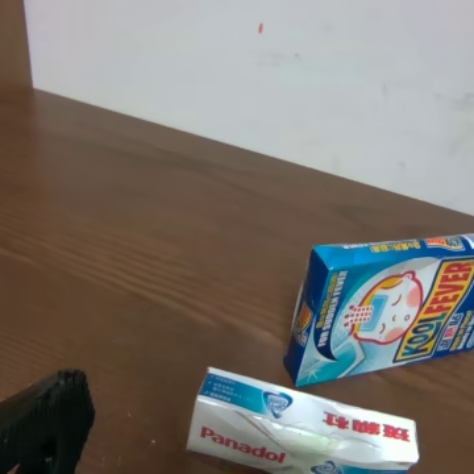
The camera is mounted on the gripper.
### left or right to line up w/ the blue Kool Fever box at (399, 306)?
Right.

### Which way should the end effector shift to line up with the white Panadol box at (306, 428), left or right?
Right.

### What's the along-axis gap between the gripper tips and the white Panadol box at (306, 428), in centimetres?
8.4 cm.

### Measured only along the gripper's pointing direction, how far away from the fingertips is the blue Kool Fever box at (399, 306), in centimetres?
17.6 cm.

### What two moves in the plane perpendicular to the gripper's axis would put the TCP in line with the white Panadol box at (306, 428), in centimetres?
Right: 1.3 cm; down: 11.3 cm.

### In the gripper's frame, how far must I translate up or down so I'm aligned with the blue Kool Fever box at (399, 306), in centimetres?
Down: 10.1 cm.

